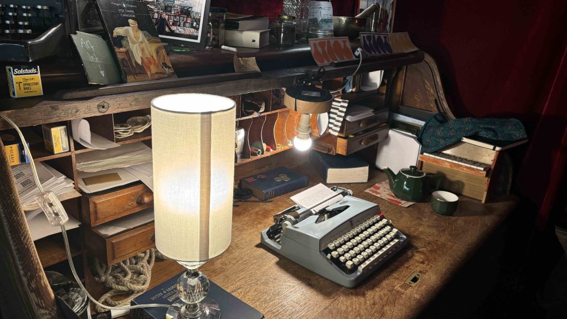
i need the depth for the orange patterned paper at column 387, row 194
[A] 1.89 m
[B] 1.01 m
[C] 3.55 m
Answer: A
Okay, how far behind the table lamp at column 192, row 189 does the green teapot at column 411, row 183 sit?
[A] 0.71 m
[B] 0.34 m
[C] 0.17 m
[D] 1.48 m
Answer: A
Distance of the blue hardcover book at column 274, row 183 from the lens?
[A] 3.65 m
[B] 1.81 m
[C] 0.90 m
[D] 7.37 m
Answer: B
